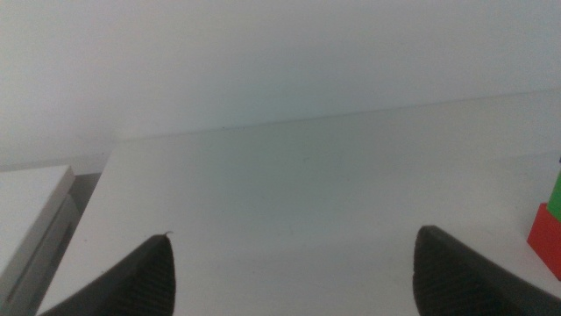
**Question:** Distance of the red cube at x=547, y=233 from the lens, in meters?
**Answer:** Roughly 0.360m

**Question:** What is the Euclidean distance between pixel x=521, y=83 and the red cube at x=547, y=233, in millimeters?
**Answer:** Roughly 382mm

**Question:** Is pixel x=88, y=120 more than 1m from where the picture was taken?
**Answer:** No

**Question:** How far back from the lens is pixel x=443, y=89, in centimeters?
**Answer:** Roughly 64.8cm

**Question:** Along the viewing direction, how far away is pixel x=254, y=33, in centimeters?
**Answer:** Roughly 56.9cm

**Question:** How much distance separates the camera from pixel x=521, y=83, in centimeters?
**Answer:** Roughly 65.4cm

